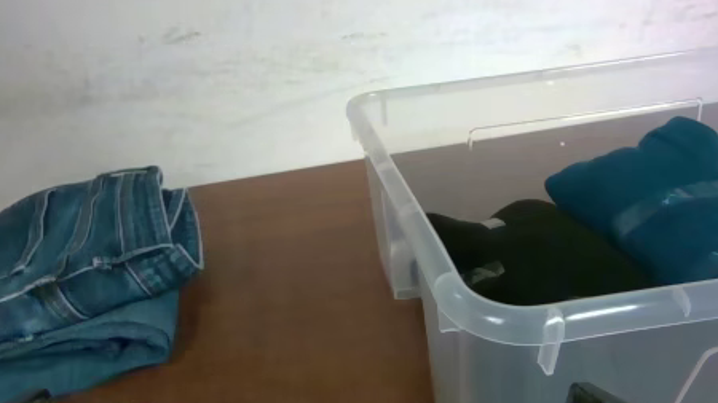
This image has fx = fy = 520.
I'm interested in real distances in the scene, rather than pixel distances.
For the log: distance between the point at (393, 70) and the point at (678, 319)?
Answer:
47.4 cm.
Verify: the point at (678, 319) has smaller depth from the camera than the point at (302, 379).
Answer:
Yep.
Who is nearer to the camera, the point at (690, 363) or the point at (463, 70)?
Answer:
The point at (690, 363).
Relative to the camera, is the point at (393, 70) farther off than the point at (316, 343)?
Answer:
Yep.
